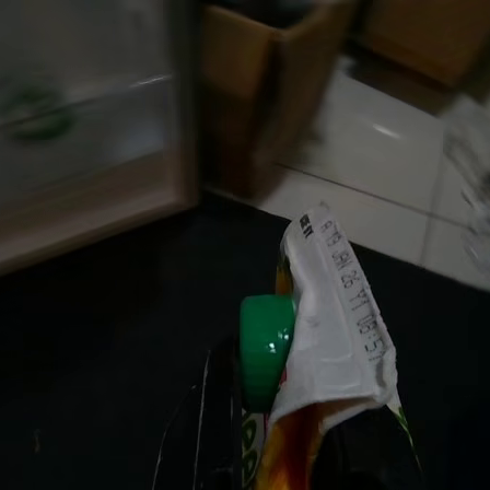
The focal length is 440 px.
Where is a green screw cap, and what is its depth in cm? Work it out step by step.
Position in the image: (266, 345)
Edge pixels: (266, 294), (266, 412)
Apparent span = 412 − 294 = 118 px
Physical span ≈ 2.5 cm
Depth = focal length × physical span ÷ apparent span = 440 × 2.5 ÷ 118 = 9.3 cm
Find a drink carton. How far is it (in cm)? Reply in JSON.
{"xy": [331, 350], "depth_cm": 7.4}
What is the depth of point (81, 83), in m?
0.418
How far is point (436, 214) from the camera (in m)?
0.851
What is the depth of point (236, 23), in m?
0.523
